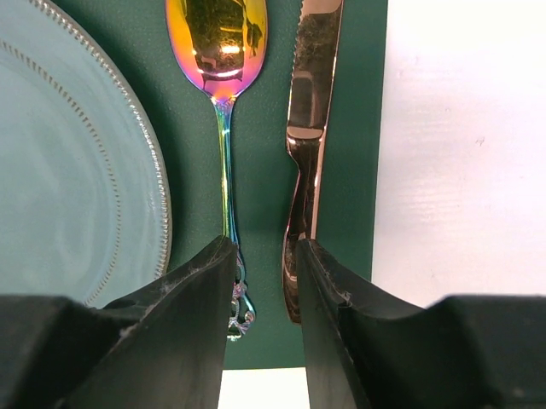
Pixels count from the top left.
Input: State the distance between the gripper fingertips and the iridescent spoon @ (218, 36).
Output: It measures 9.1 centimeters.
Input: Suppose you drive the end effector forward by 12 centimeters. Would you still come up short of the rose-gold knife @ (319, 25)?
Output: No.
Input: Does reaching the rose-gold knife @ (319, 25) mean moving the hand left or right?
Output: Right.
